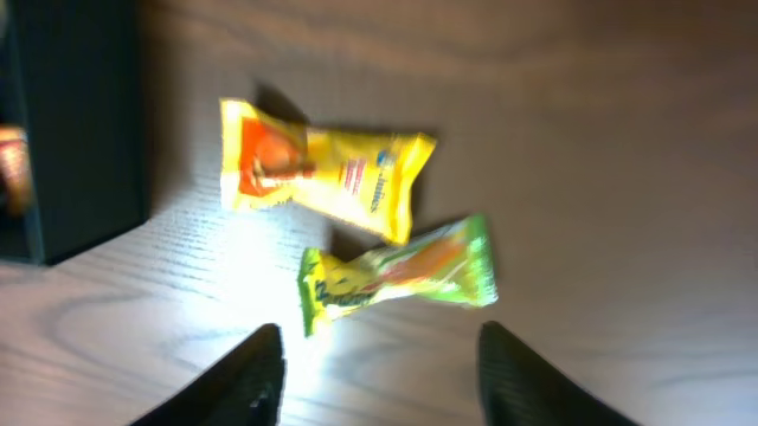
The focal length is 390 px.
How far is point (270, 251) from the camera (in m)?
0.265
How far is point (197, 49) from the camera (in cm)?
23.5
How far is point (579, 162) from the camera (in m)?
0.233
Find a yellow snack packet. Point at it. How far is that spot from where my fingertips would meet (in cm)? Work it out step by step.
Where the fingertips would meet: pixel (374, 352), depth ≈ 9.5 cm
Yellow snack packet: pixel (346, 173), depth ≈ 22.0 cm
Ahead = object depth − fingertip depth = 22.0 − 9.5 = 12.5 cm
Right of the fingertips ≈ -1.6 cm
Down from the fingertips ≈ -5.7 cm
Total distance = √(ahead² + right² + down²) = √(12.5² + (-1.6)² + (-5.7)²) = 13.8 cm
